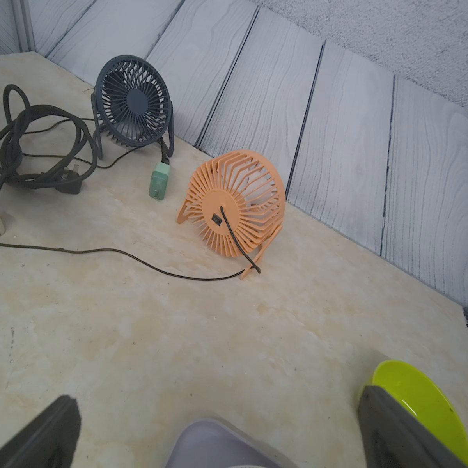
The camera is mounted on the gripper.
(1) Reading the photo left to right like a line of English text, do you come to the green plug seen at <158, 184> before or after the photo's centre?
Solution: before
(2) If a line-scan sensor read this frame column by column starting from the right edge, which would it capture first, the green plug seen at <158, 184> or the orange desk fan seen at <236, 187>?
Solution: the orange desk fan
